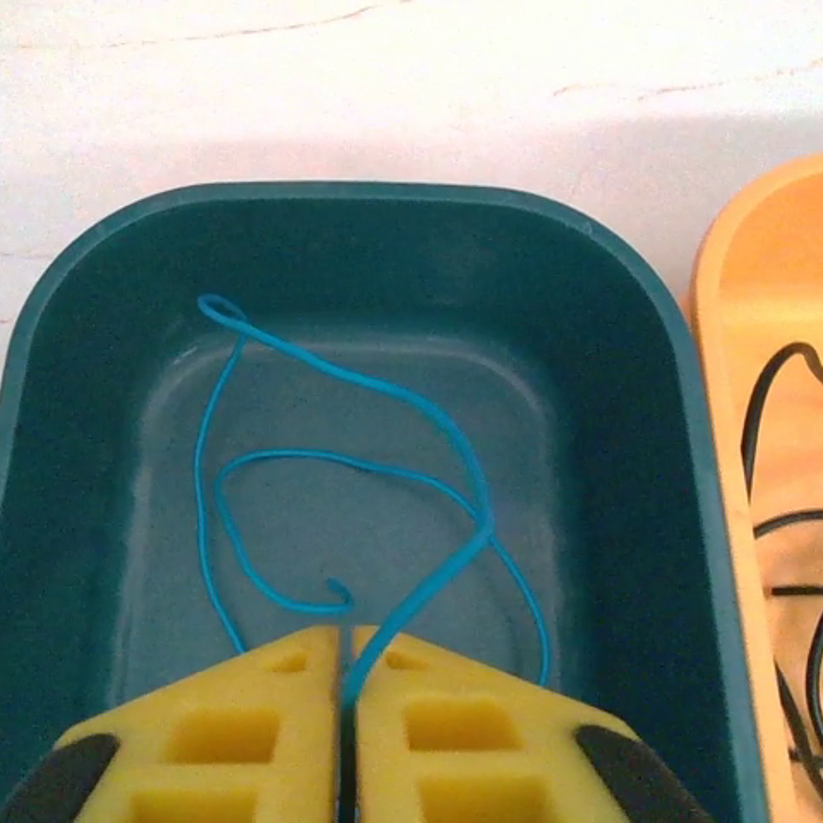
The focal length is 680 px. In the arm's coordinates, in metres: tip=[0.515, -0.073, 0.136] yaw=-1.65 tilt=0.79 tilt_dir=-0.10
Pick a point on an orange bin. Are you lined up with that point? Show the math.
Orange bin: pixel (789, 264)
Going straight down, the gripper lands at: (339, 657)
Offset right in the picture ≈ 0.140 m
Offset up in the picture ≈ 0.111 m
Picture right, in the arm's axes = (cos(yaw), sin(yaw)) = (cos(-1.65), sin(-1.65)) = (-0.079, -0.997)
Picture up, in the arm's axes = (-sin(yaw), cos(yaw)) = (0.997, -0.079)
Move = offset right × picture right + offset up × picture up = 0.140 × (-0.079, -0.997) + 0.111 × (0.997, -0.079) = (0.100, -0.148) m
Target = tip + move = (0.515, -0.073) + (0.100, -0.148) = (0.615, -0.221) m
Length of the move = √(0.100² + (-0.148)²) = 0.179 m
Lined up (within 0.02 m)? 0.179 ≥ 0.02, so no
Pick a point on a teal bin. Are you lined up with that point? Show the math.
Teal bin: pixel (492, 300)
Going straight down, the gripper lands at: (339, 657)
Offset right in the picture ≈ 0.047 m
Offset up in the picture ≈ 0.100 m
Picture right, in the arm's axes = (cos(yaw), sin(yaw)) = (cos(-1.65), sin(-1.65)) = (-0.079, -0.997)
Picture up, in the arm's axes = (-sin(yaw), cos(yaw)) = (0.997, -0.079)
Move = offset right × picture right + offset up × picture up = 0.047 × (-0.079, -0.997) + 0.100 × (0.997, -0.079) = (0.096, -0.055) m
Target = tip + move = (0.515, -0.073) + (0.096, -0.055) = (0.611, -0.128) m
Length of the move = √(0.096² + (-0.055)²) = 0.111 m
Lined up (within 0.02 m)? 0.111 ≥ 0.02, so no
